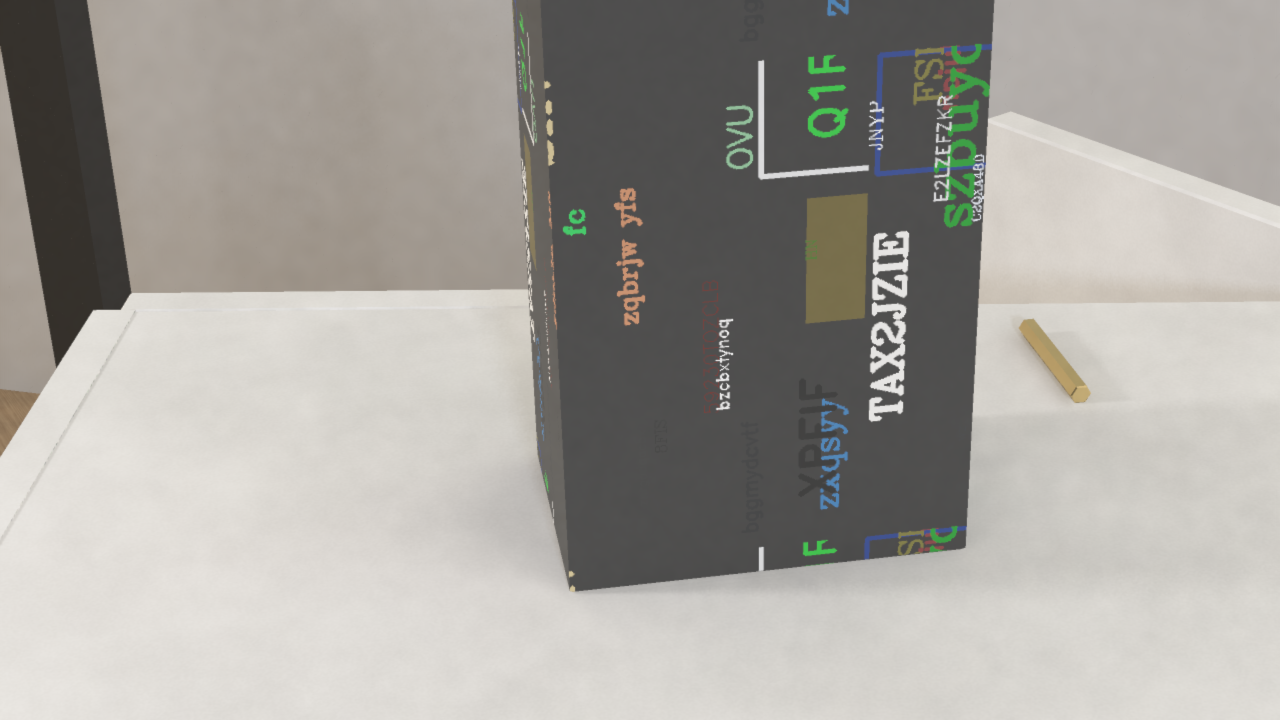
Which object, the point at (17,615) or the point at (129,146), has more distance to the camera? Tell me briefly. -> It would be the point at (129,146).
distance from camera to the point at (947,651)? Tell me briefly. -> Looks like 0.47 meters.
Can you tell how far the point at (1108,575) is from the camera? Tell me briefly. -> I'd say 0.49 meters.
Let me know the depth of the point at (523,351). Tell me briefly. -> About 0.61 meters from the camera.
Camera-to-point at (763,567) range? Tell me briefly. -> 0.50 meters or so.
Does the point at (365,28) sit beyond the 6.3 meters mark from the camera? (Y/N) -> N
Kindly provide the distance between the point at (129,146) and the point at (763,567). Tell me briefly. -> It comes to 3.27 meters.
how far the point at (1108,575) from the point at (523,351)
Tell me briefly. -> Approximately 0.19 meters.
